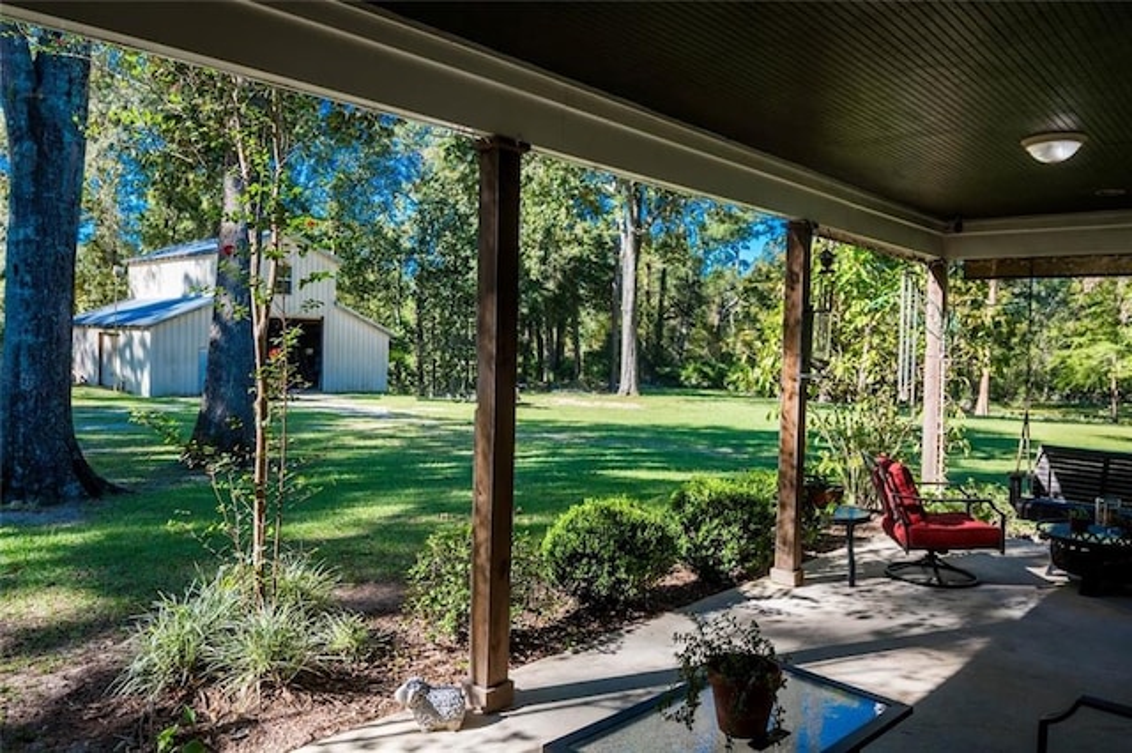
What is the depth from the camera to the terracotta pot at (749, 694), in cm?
243.0
